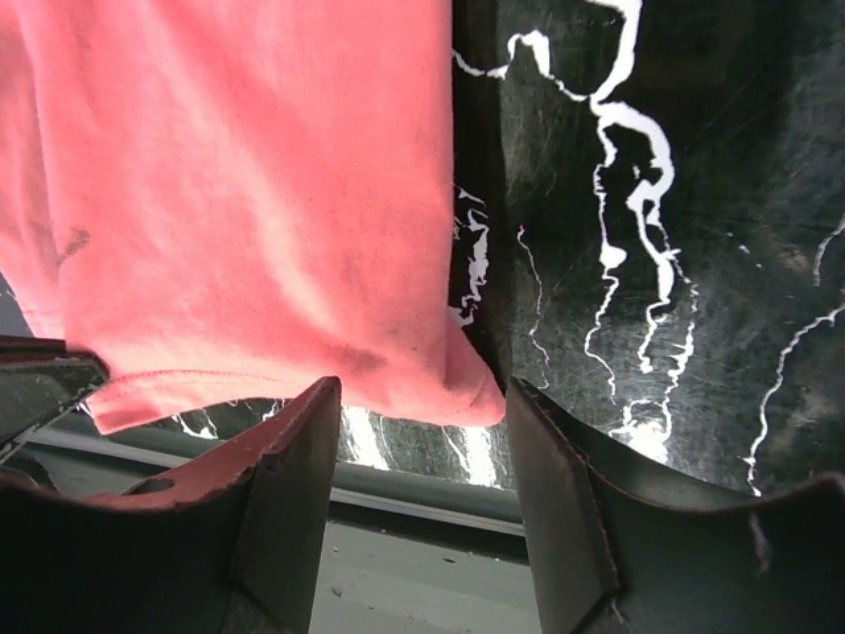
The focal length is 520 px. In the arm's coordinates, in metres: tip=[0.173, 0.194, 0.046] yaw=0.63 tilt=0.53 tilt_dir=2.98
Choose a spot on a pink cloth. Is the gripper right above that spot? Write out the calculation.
Pink cloth: pixel (227, 168)
Spot straight below the gripper: (436, 369)
Gap right in the image ≈ -0.064 m
Gap up in the image ≈ 0.057 m
Image right, in the arm's axes = (cos(yaw), sin(yaw)) = (cos(0.63), sin(0.63)) = (0.808, 0.589)
Image up, in the arm's axes = (-sin(yaw), cos(yaw)) = (-0.589, 0.808)
Move = gap right × image right + gap up × image up = -0.064 × (0.808, 0.589) + 0.057 × (-0.589, 0.808) = (-0.085, 0.008) m
Goal = tip + move = (0.173, 0.194) + (-0.085, 0.008) = (0.088, 0.202) m
Length of the move = √((-0.085)² + 0.008²) = 0.085 m
Lined up (within 0.02 m)? 0.085 ≥ 0.02, so no
